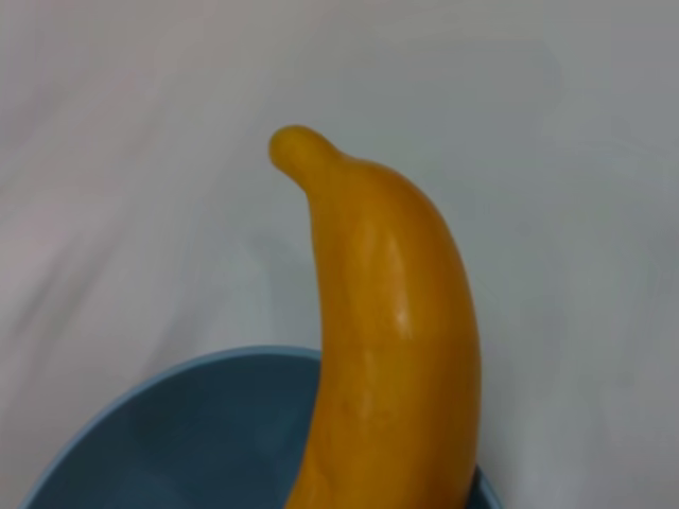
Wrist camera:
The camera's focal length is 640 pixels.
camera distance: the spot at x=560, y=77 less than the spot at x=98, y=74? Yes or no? yes
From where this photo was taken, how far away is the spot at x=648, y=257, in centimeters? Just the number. 24.8
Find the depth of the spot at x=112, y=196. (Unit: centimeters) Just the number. 33.9
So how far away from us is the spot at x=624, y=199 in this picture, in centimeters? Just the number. 26.2
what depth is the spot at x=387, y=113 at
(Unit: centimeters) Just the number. 31.6
